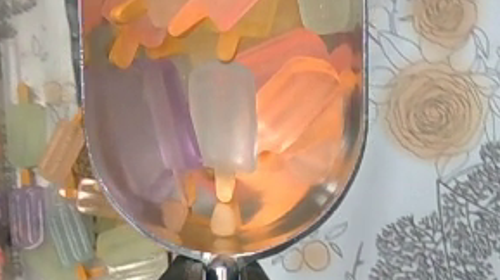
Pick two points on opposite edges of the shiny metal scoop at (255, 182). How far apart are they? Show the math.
Real size ~ 5.2 cm
Edge pixels: (105, 187), (352, 179)
Apparent size = sqrt((352 - 105)**2 + (187 - 179)**2) = 247 px
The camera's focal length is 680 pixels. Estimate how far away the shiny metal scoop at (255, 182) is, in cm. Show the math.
Depth = focal length * real size / apparent size = 680 * 5.2 / 247 = 14.3 cm
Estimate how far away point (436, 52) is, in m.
0.283
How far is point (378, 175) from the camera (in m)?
0.285
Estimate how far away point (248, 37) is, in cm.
14.4
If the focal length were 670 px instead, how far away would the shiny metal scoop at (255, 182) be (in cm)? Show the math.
Depth = focal length * real size / apparent size = 670 * 5.2 / 247 = 14.1 cm
